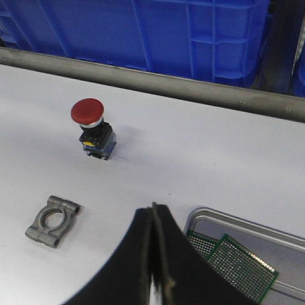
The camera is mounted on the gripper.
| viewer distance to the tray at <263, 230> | 32.6 centimetres |
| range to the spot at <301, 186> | 35.7 centimetres |
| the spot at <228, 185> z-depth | 36.8 centimetres |
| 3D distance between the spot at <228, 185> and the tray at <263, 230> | 6.4 centimetres |
